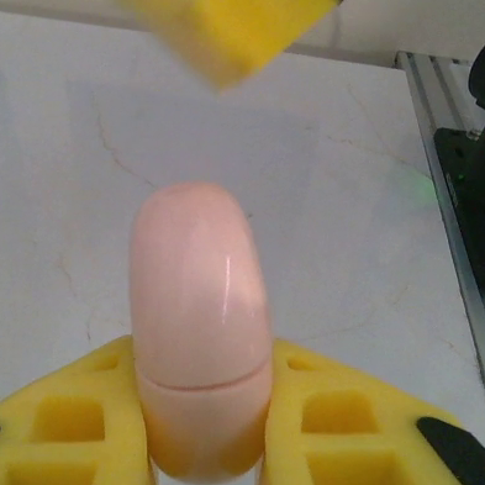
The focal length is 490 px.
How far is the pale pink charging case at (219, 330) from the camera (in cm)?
6.7
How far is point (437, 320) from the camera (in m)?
0.304
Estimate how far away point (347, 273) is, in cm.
33.1
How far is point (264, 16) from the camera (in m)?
0.089
